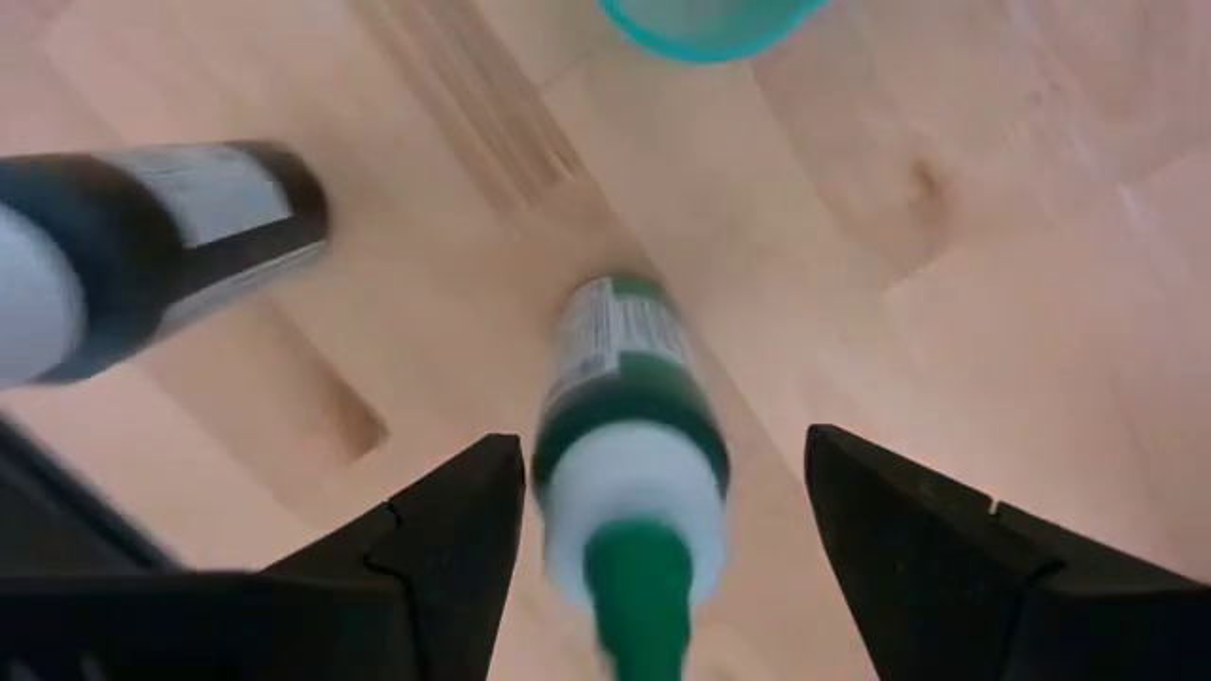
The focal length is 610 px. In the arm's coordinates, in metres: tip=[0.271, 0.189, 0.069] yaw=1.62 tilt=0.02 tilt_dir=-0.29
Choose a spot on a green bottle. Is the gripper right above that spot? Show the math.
Green bottle: pixel (631, 426)
Spot straight below the gripper: (669, 445)
Error right in the picture ≈ -0.008 m
Error up in the picture ≈ 0.009 m
Picture right, in the arm's axes = (cos(yaw), sin(yaw)) = (cos(1.62), sin(1.62)) = (-0.049, 0.999)
Picture up, in the arm's axes = (-sin(yaw), cos(yaw)) = (-0.999, -0.049)
Move = error right × picture right + error up × picture up = -0.008 × (-0.049, 0.999) + 0.009 × (-0.999, -0.049) = (-0.009, -0.008) m
New position = tip + move = (0.271, 0.189) + (-0.009, -0.008) = (0.262, 0.181) m
Distance to move = √((-0.009)² + (-0.008)²) = 0.012 m
Lined up (within 0.02 m)? 0.012 < 0.02, so yes
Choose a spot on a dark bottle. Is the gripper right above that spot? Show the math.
Dark bottle: pixel (163, 239)
Spot straight below the gripper: (669, 445)
Error right in the picture ≈ -0.088 m
Error up in the picture ≈ 0.035 m
Picture right, in the arm's axes = (cos(yaw), sin(yaw)) = (cos(1.62), sin(1.62)) = (-0.049, 0.999)
Picture up, in the arm's axes = (-sin(yaw), cos(yaw)) = (-0.999, -0.049)
Move = error right × picture right + error up × picture up = -0.088 × (-0.049, 0.999) + 0.035 × (-0.999, -0.049) = (-0.031, -0.090) m
New position = tip + move = (0.271, 0.189) + (-0.031, -0.090) = (0.240, 0.099) m
Distance to move = √((-0.031)² + (-0.090)²) = 0.095 m
Lined up (within 0.02 m)? 0.095 ≥ 0.02, so no
